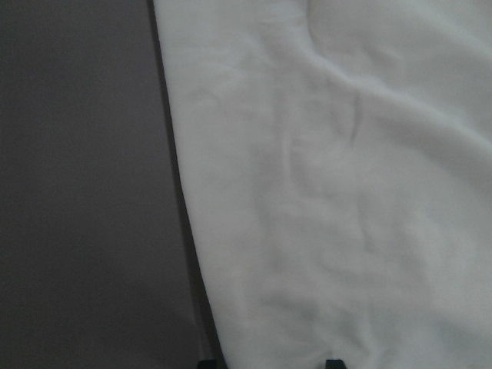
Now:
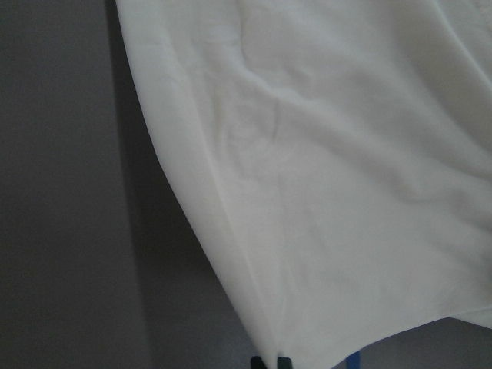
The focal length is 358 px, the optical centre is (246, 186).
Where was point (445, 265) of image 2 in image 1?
out of view
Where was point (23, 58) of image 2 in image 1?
[61, 95]
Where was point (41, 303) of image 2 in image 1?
out of view
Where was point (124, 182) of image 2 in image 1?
[179, 236]
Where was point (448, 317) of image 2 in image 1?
out of view
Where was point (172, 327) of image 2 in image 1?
out of view
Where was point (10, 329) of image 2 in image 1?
out of view
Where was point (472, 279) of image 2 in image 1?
out of view
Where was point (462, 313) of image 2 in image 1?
out of view
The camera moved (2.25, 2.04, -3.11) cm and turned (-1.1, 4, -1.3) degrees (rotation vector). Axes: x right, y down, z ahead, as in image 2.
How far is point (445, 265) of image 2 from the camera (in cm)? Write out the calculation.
Match in image 1: out of view, so can't triangulate
Depth by eye ≈ 23.5 cm
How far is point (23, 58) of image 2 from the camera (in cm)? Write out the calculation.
Match in image 1: (61, 95)
Lens distortion: small
Without the rotation = (61, 95) rotated by (1.1, -4, 1.3) degrees = (29, 79)
Shift in y = 79 − 58 = 21 px
Pixels from centre = 79 − 186 = -107 px
Depth = (focal length × move down − pixels from centre × move ahead) / shift = (358 × 2.04 − (-107) × (-3.11)) / 21 = (730.32 − 332.77) / 21 = 397.55 / 21 = 18.9 cm
